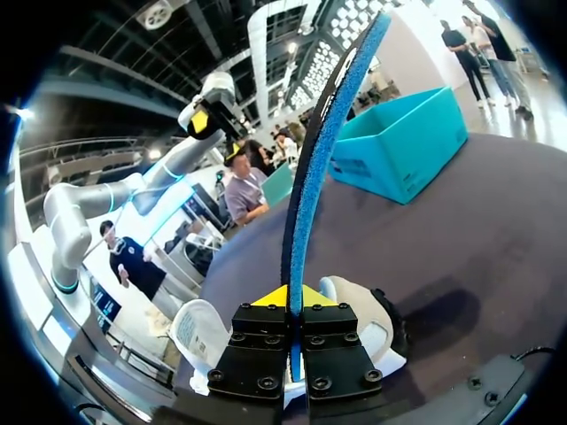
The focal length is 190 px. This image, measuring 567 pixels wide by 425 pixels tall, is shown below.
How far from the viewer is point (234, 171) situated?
157.7 centimetres

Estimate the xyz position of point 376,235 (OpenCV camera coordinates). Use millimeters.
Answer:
(137, 31, 295)

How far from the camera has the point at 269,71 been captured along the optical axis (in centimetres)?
589.0

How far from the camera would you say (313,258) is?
14.30 inches

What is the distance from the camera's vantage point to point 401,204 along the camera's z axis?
1.013ft

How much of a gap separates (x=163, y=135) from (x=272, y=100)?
14.844 ft

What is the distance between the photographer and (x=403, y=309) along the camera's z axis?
16.8 centimetres

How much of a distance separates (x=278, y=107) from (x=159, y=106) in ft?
15.165

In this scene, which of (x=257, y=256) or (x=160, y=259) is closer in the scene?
(x=257, y=256)

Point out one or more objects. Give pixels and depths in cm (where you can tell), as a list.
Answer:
- shoe (354, 311)
- insole (329, 132): 5.3 cm

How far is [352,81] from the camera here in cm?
4.7

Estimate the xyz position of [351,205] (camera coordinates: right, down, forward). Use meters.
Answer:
(0.130, -0.028, 0.426)

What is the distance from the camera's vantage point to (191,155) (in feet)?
1.737

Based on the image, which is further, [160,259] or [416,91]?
[416,91]

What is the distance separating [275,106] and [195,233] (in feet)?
19.312

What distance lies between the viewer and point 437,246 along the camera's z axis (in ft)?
0.640

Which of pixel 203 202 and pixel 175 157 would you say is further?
pixel 203 202

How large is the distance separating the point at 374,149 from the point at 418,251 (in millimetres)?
176
